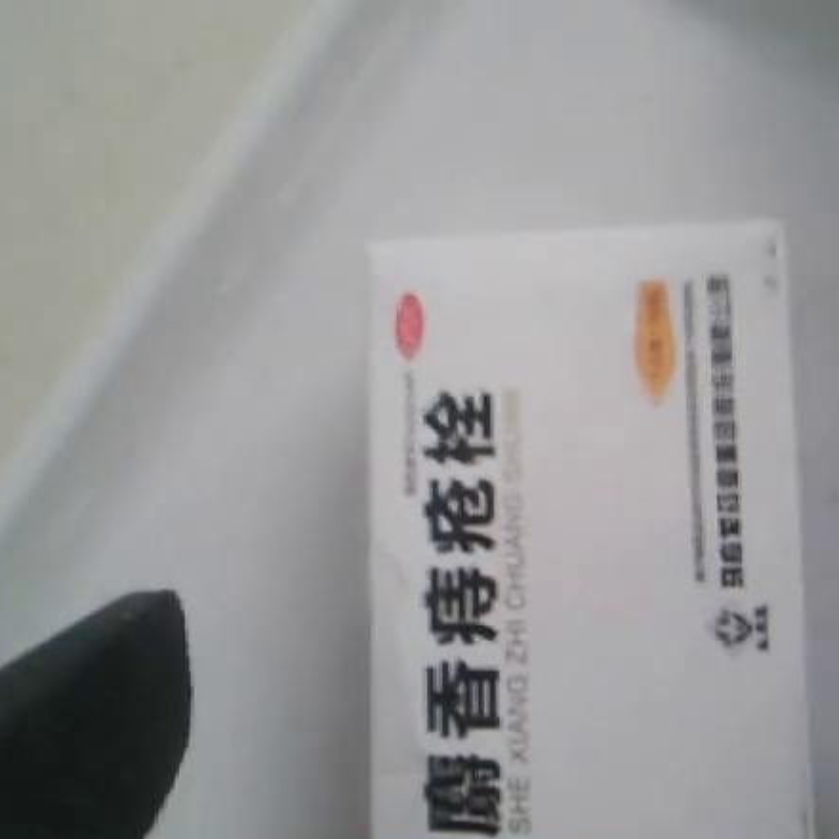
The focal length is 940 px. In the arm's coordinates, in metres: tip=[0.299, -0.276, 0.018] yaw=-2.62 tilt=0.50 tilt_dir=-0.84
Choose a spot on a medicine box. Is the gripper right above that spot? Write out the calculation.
Medicine box: at (592, 553)
Where the gripper would land: (572, 665)
Error right in the picture ≈ 0.002 m
Error up in the picture ≈ 0.014 m
Picture right, in the arm's axes = (cos(yaw), sin(yaw)) = (cos(-2.62), sin(-2.62)) = (-0.867, -0.498)
Picture up, in the arm's axes = (-sin(yaw), cos(yaw)) = (0.498, -0.867)
Move = error right × picture right + error up × picture up = 0.002 × (-0.867, -0.498) + 0.014 × (0.498, -0.867) = (0.005, -0.013) m
Goal = tip + move = (0.299, -0.276) + (0.005, -0.013) = (0.304, -0.289) m
Length of the move = √(0.005² + (-0.013)²) = 0.014 m
Lined up (within 0.02 m)? 0.014 < 0.02, so yes
